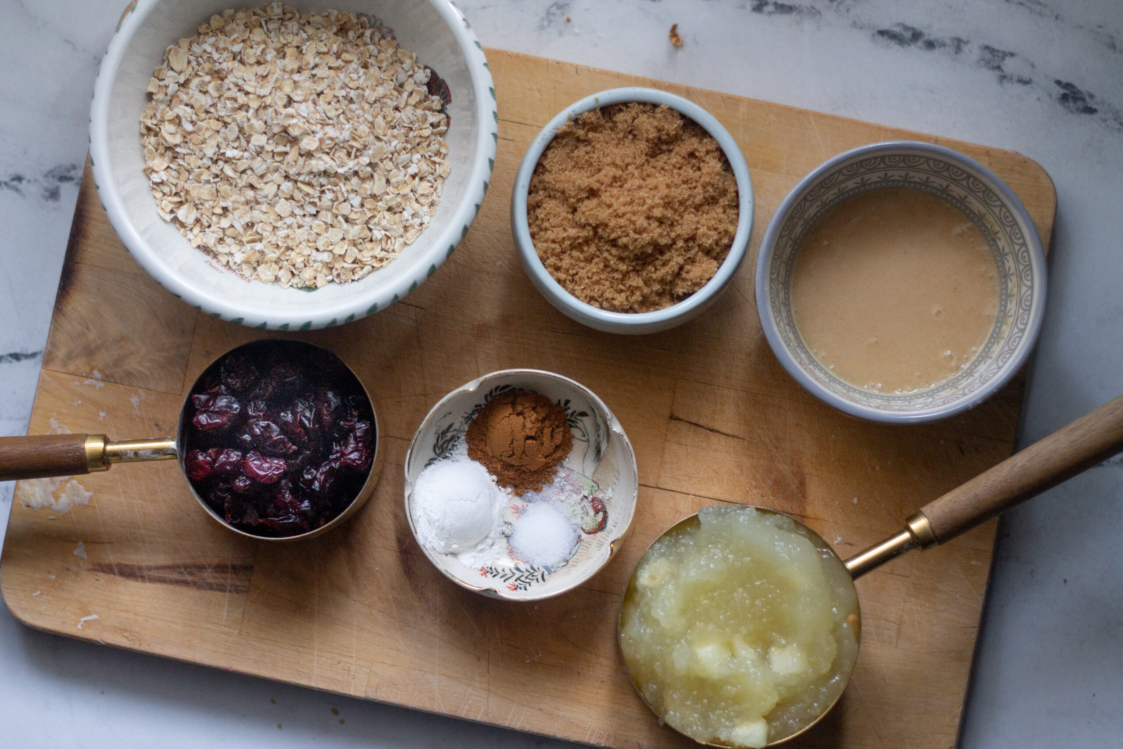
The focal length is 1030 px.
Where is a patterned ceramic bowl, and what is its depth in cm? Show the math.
Pixel: (956, 192)
Endpoints: (765, 239), (1043, 306)
Size in pixels = sqrt((1043 - 765)**2 + (306 - 239)**2) = 286 px
Actual size ~ 11.2 cm
Depth = focal length * actual size / size in pixels = 1030 * 11.2 / 286 = 40.3 cm
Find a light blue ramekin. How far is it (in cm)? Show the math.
Pixel: (626, 317)
Endpoints: (583, 324), (688, 101)
Size in pixels = sqrt((688 - 583)**2 + (324 - 101)**2) = 246 px
Actual size ~ 9.3 cm
Depth = focal length * actual size / size in pixels = 1030 * 9.3 / 246 = 38.9 cm
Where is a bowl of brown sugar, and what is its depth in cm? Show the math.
Pixel: (632, 211)
Endpoints: (581, 321), (684, 99)
Size in pixels = sqrt((684 - 581)**2 + (321 - 99)**2) = 245 px
Actual size ~ 9.3 cm
Depth = focal length * actual size / size in pixels = 1030 * 9.3 / 245 = 39.1 cm
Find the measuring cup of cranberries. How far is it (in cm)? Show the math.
Pixel: (279, 440)
Endpoints: (205, 370), (357, 510)
Size in pixels = sqrt((357 - 205)**2 + (510 - 370)**2) = 207 px
Actual size ~ 7.9 cm
Depth = focal length * actual size / size in pixels = 1030 * 7.9 / 207 = 39.3 cm
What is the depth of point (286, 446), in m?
0.391
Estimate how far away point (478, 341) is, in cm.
42.3
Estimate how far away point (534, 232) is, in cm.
39.4
